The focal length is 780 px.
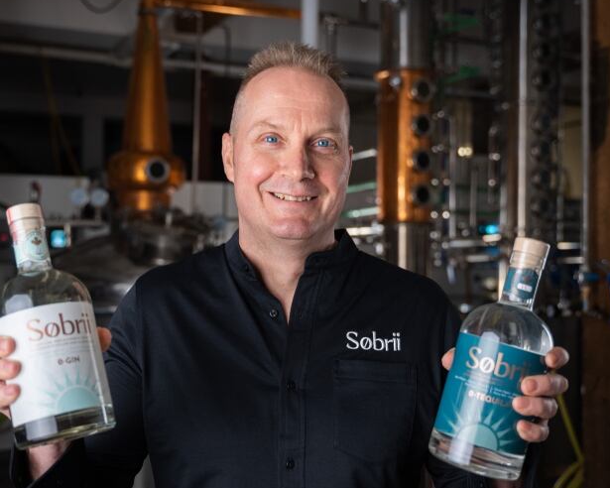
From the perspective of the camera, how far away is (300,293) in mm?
1309

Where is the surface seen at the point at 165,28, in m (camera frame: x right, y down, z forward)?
(-0.87, -1.34, 4.84)

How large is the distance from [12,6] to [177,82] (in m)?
2.75

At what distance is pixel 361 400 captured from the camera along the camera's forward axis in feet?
4.10

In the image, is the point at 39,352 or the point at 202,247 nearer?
the point at 39,352

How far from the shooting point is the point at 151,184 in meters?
3.75

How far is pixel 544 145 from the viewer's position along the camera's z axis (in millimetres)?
3829

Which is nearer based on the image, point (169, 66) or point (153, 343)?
point (153, 343)

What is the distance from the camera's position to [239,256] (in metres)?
1.36

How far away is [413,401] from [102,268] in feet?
8.17

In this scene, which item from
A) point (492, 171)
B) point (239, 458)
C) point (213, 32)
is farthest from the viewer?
point (213, 32)

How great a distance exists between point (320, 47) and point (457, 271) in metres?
2.11

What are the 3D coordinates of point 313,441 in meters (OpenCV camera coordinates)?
(0.01, 0.31, 1.22)

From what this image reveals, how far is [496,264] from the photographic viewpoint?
530 cm

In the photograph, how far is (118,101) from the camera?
776 cm

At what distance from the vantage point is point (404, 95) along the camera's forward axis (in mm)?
3634

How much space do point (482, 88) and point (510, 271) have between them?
6050 millimetres

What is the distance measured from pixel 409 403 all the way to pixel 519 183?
274cm

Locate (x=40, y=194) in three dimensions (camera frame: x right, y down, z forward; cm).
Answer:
(-173, -32, 505)

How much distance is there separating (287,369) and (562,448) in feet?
10.7

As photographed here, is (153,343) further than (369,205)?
No

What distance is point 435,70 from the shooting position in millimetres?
3733

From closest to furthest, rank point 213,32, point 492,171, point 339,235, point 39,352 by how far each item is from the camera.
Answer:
point 39,352, point 339,235, point 492,171, point 213,32
